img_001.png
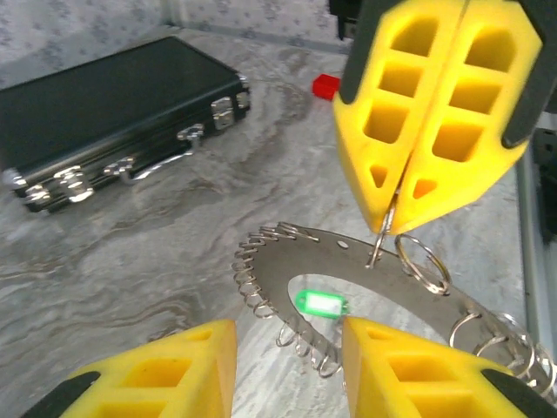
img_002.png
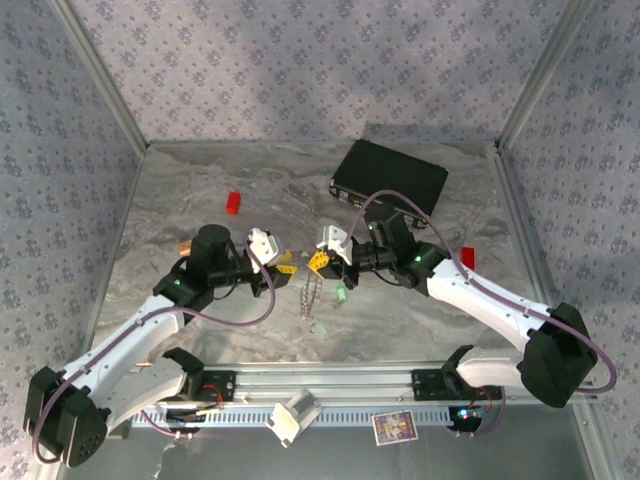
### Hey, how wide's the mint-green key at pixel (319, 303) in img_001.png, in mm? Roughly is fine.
About 22 millimeters, judging by the image.

